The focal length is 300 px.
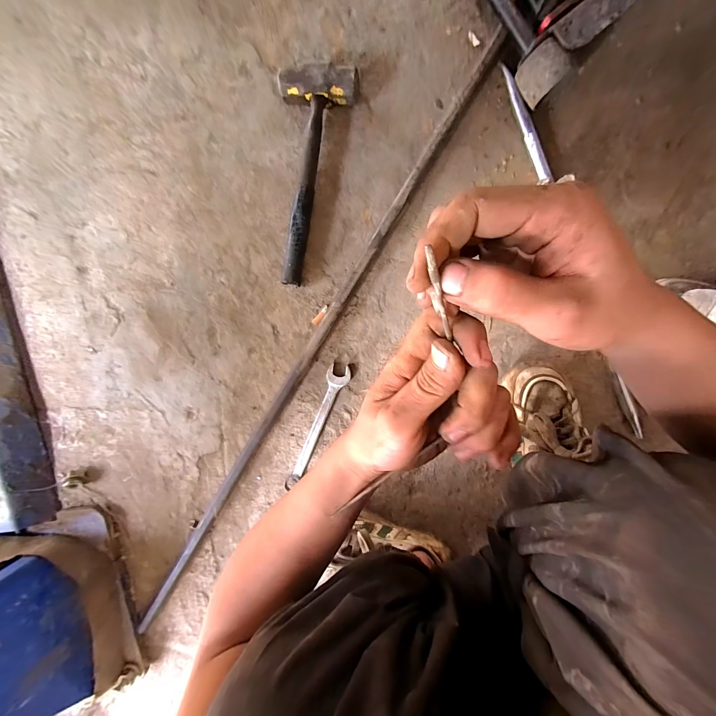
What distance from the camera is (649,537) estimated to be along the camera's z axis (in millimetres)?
113

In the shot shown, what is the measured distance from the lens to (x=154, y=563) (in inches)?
23.15

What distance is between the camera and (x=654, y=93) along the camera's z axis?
42.6cm

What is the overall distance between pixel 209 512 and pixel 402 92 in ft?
2.51

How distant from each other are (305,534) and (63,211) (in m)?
0.73

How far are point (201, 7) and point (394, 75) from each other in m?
0.34

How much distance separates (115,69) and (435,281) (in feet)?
2.45

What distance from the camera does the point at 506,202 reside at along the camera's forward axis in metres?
0.13

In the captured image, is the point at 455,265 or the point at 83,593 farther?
the point at 83,593

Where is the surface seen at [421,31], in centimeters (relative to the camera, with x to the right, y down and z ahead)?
(9.5, -48.8, 45.2)

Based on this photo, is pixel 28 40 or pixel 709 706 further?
pixel 28 40

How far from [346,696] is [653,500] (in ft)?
0.54

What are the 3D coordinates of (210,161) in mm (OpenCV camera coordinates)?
(-248, -332, 510)

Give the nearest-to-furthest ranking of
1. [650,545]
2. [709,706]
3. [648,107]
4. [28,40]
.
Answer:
[709,706], [650,545], [648,107], [28,40]

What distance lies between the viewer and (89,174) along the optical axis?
54.5cm

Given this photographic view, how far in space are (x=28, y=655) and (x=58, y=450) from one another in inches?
12.86

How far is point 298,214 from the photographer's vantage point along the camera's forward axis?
47.1 cm

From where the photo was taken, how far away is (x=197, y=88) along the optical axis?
19.79 inches

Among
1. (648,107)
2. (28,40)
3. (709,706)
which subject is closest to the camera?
(709,706)

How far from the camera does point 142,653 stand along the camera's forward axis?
2.036 feet

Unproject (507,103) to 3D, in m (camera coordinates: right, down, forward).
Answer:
(0.221, -0.375, 0.446)

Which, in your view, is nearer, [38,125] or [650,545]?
[650,545]

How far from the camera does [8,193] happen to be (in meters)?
0.57
